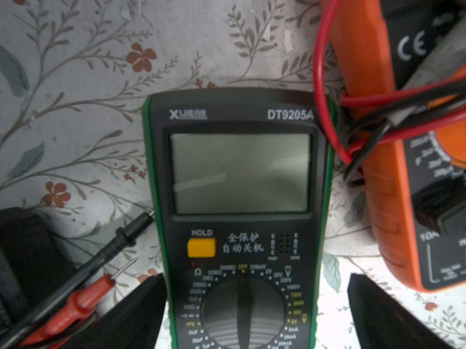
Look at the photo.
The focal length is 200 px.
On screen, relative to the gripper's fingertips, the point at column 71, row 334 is lower.
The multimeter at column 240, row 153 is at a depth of 8.2 cm.
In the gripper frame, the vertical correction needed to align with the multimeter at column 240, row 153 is 5.8 cm up.
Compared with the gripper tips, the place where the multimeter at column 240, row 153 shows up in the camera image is higher.
